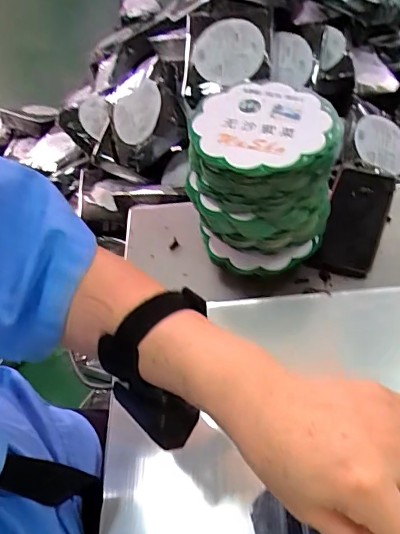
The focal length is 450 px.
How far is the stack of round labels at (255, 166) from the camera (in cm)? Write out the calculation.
Edges: (264, 81), (264, 275)
Physical span ~ 20.7 cm
Span in pixels = 275 - 81 = 194 px
Distance from the camera = focal length * physical span / span in pixels = 450 * 20.7 / 194 = 48.0 cm
